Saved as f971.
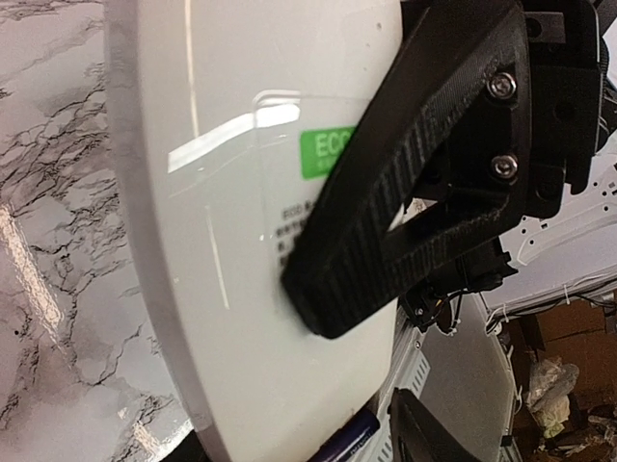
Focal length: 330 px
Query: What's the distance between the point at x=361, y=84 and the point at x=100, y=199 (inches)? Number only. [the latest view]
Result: 9.0
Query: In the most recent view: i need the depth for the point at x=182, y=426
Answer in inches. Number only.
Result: 7.4
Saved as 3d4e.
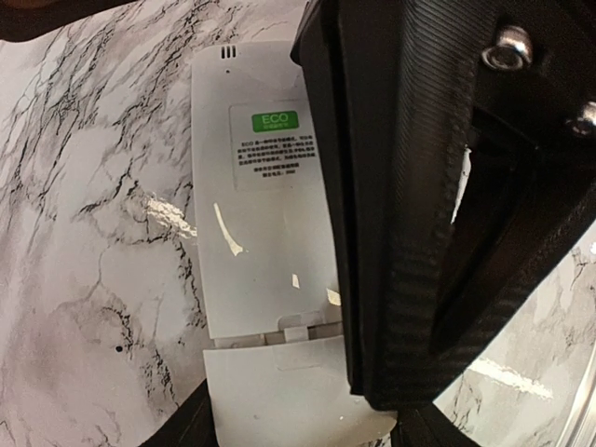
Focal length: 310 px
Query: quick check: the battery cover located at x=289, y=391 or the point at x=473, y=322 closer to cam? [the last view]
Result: point at x=473, y=322
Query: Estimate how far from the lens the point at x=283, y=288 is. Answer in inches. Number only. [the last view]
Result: 3.5
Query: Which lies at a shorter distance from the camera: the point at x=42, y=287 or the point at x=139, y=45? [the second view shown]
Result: point at x=42, y=287
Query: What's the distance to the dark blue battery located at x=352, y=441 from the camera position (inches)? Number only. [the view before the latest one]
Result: 3.2
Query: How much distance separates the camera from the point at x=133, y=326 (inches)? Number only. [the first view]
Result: 7.6
